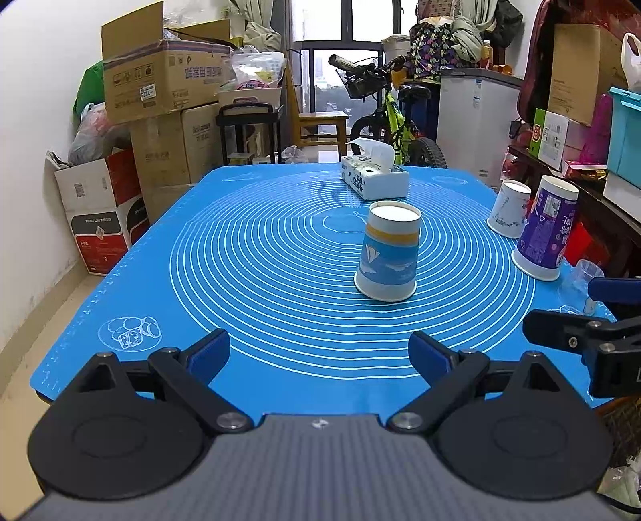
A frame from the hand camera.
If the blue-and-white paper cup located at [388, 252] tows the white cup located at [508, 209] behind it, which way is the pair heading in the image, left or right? left
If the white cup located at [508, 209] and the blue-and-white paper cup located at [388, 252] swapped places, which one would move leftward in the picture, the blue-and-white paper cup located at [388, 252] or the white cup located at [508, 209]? the white cup
